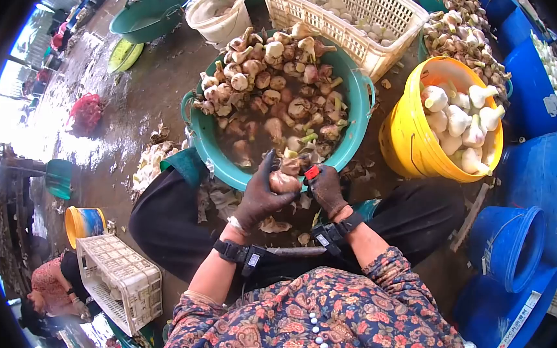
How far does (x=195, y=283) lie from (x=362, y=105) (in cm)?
59.3

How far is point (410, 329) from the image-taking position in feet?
0.44

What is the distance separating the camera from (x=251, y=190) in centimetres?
38.3

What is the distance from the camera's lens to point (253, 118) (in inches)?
24.85

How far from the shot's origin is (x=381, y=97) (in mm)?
654

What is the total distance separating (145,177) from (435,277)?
1.23m

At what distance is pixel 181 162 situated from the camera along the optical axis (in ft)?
1.81

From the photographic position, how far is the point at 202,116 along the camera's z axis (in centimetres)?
61.2

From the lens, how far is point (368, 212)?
1.480ft

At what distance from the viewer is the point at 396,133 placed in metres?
0.46

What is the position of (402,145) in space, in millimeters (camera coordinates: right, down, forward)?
(323, -78, 446)

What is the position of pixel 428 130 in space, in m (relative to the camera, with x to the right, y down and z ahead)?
(0.286, -0.088, 0.298)

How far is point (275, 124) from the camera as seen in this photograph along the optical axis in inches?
24.06

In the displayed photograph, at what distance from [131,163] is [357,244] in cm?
112.7

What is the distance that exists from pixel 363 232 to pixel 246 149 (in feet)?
1.42

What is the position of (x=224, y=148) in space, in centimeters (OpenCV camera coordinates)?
(-18.0, -8.6, 64.4)

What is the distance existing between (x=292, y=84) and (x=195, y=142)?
36.4 centimetres

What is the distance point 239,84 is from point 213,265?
0.48 m
